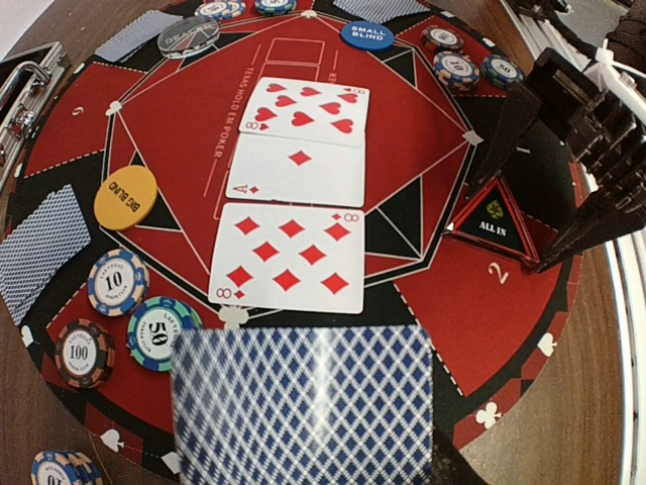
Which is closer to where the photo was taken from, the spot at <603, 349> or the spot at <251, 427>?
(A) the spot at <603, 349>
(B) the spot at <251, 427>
B
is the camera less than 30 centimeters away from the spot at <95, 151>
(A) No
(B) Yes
B
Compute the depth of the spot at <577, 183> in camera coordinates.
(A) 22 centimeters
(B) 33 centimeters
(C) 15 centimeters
A
